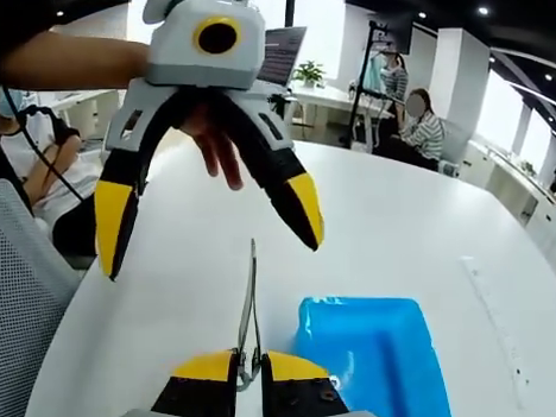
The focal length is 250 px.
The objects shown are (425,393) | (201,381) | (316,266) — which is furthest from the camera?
(316,266)

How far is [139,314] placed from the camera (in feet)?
0.672

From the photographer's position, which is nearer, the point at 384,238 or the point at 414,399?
the point at 414,399

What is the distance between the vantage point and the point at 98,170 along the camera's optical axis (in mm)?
752

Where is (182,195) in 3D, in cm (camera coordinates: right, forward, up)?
(-15.8, 39.6, 2.4)

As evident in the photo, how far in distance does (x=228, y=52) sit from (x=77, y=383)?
288mm

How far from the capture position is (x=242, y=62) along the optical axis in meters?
0.147

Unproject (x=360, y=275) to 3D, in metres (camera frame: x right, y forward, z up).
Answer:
(0.107, 0.301, -0.082)

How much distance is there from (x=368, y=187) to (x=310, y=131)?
2.660 metres

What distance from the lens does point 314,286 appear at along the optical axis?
0.902ft

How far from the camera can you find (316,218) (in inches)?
6.40

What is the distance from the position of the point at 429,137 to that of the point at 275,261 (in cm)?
208.6

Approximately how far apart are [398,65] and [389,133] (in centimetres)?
66.3

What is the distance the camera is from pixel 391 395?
16.8cm

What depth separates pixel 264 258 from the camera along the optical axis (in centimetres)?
30.2

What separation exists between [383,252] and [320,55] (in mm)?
4085

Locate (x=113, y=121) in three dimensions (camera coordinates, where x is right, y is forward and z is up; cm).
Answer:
(-9.6, 12.2, 5.6)

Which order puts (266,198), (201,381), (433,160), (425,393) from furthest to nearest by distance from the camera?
1. (433,160)
2. (266,198)
3. (425,393)
4. (201,381)

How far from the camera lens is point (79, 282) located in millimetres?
221

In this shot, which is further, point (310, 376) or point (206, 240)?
point (206, 240)

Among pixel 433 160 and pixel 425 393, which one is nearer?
pixel 425 393

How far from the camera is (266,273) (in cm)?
28.2

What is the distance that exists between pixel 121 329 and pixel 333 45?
4.396 meters
